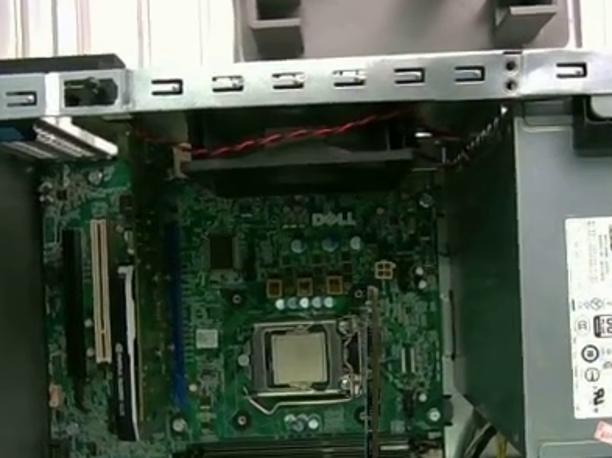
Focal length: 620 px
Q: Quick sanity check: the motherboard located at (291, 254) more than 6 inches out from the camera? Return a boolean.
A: true
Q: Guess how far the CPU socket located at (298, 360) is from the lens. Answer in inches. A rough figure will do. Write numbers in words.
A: fifteen inches
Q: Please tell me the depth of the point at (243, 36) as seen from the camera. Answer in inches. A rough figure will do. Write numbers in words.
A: sixteen inches
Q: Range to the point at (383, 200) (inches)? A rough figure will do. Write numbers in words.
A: fifteen inches
